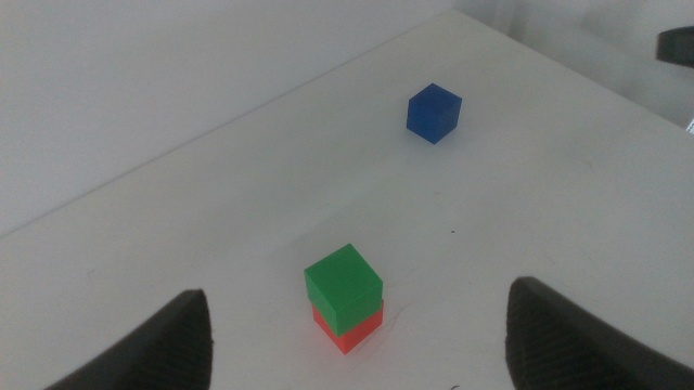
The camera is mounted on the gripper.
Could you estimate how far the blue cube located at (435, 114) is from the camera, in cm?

Approximately 63.1 centimeters.

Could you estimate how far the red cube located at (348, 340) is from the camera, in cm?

Approximately 46.4 centimeters.

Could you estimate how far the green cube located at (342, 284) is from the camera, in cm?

Approximately 41.9 centimeters.

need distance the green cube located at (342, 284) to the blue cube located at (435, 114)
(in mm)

approx 302 millimeters

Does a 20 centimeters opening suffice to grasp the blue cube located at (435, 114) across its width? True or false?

True.

